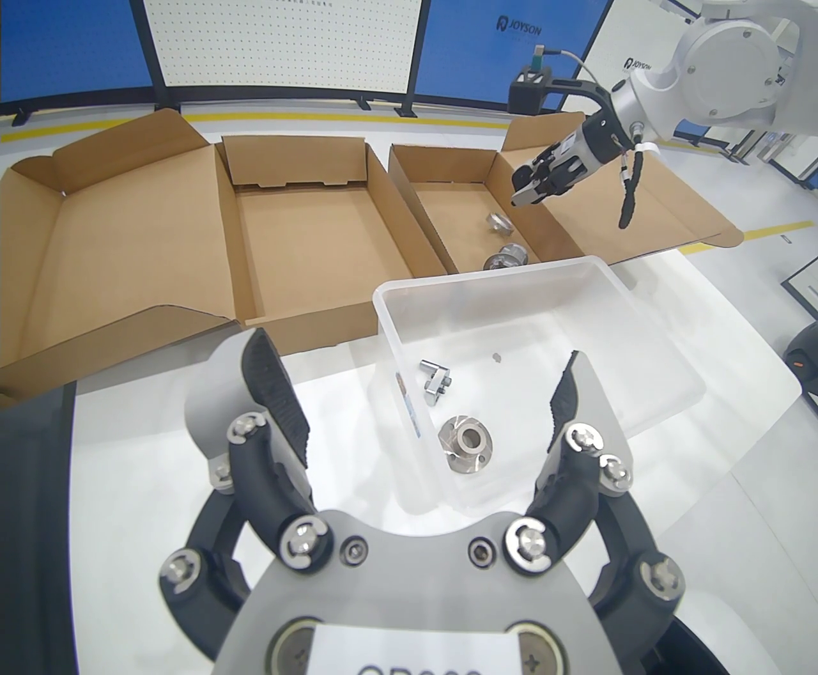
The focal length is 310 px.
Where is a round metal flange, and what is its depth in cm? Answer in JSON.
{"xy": [464, 439], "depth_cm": 31.0}
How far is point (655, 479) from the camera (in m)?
0.334
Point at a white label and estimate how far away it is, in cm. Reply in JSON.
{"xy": [342, 650], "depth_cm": 4.7}
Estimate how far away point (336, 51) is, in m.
1.559
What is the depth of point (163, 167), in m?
0.374
